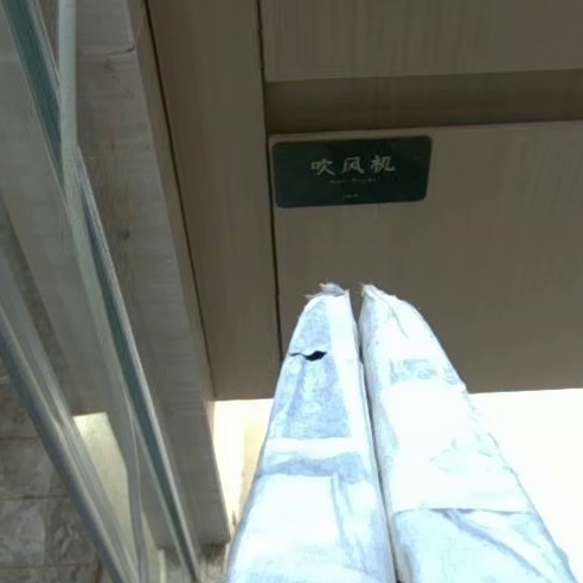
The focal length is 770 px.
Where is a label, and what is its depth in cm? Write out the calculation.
Position in the image: (351, 170)
Endpoints: (272, 175), (429, 168)
Size in pixels = sqrt((429 - 272)**2 + (175 - 168)**2) = 157 px
True size ~ 10.1 cm
Depth = focal length * true size / size in pixels = 770 * 10.1 / 157 = 49.5 cm
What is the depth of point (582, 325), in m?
0.610
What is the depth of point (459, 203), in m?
0.516
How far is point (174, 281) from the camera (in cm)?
48.6
